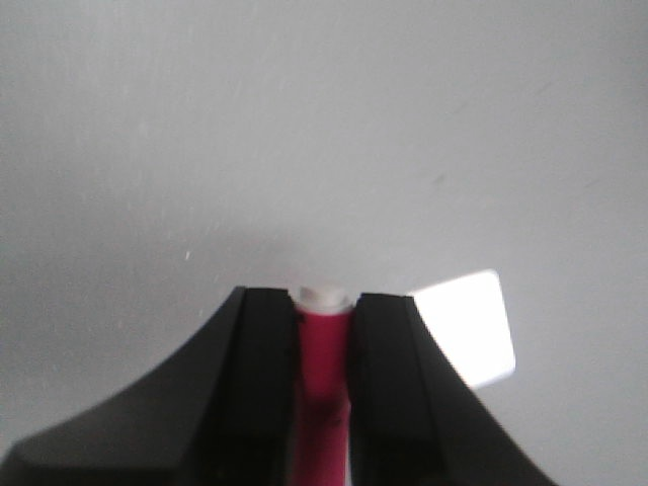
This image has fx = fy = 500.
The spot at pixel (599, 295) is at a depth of 17 cm.
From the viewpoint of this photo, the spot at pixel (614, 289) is 17 cm away.
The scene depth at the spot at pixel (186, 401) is 7 cm.
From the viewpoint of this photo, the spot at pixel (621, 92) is 17 cm away.
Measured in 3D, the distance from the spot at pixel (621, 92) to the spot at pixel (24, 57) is 18 cm.
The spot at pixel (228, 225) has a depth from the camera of 15 cm.
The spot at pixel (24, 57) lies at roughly 14 cm from the camera.
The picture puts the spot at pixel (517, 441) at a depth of 17 cm.
